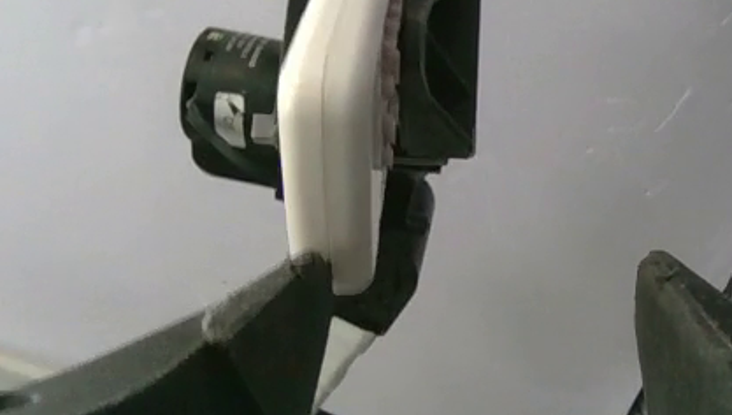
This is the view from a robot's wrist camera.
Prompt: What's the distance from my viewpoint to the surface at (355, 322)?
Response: 42.0 cm.

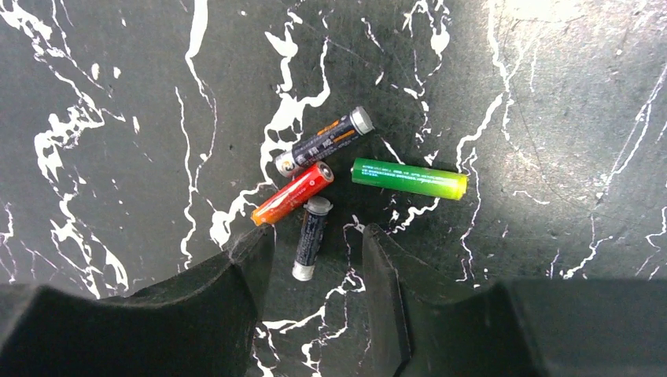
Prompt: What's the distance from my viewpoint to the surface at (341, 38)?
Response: 12.3 cm.

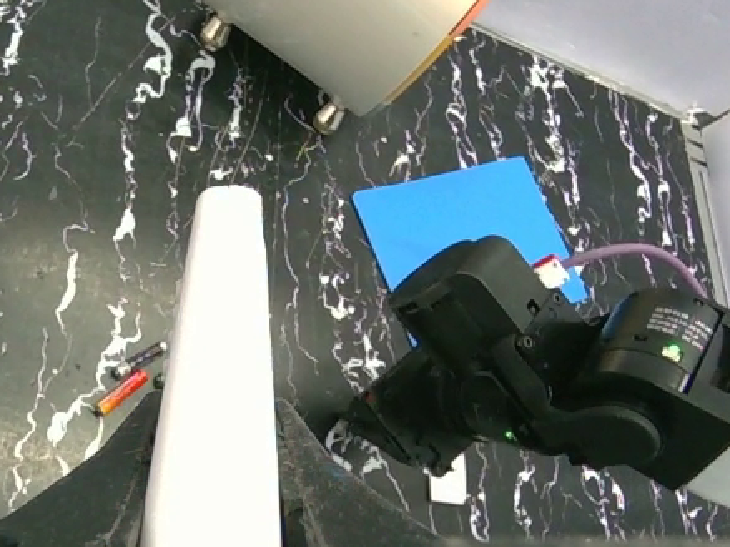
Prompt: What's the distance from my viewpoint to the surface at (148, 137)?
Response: 56.6 cm.

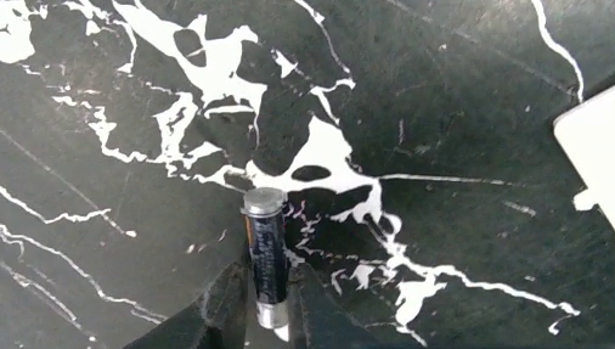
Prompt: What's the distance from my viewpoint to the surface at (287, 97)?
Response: 13.0 cm.

